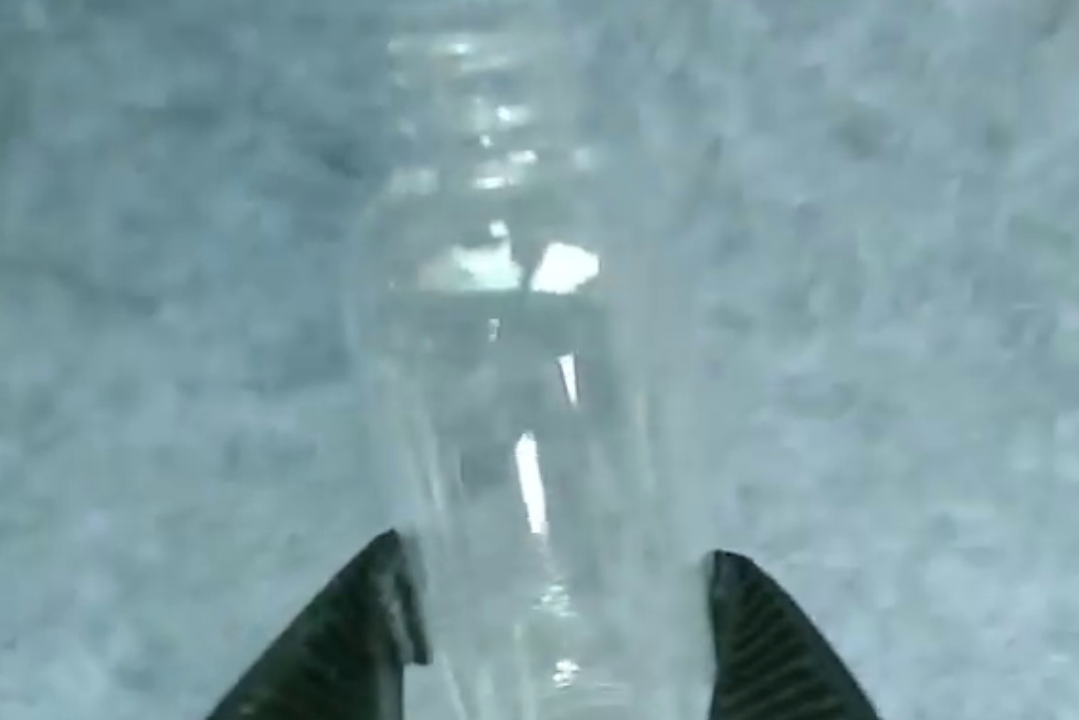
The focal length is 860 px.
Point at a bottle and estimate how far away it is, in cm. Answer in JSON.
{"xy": [501, 291], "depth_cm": 13.3}
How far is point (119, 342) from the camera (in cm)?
14.3
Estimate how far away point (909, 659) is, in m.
0.166
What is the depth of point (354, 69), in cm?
12.8
